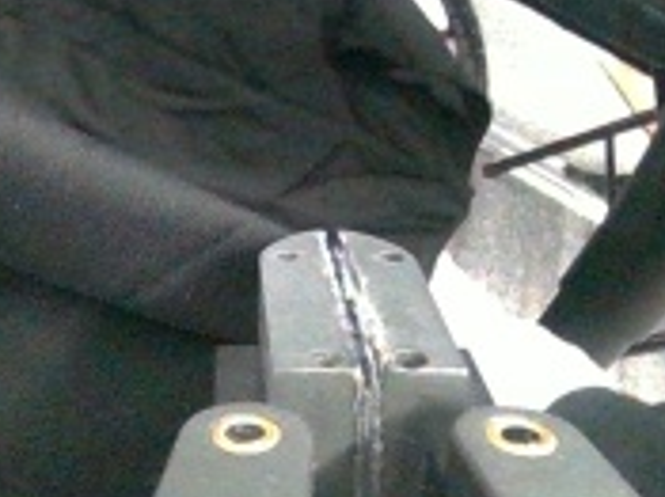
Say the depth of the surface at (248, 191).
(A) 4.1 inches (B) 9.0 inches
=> B
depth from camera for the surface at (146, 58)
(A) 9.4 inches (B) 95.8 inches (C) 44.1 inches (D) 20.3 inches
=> A
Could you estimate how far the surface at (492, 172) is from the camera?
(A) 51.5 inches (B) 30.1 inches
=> A
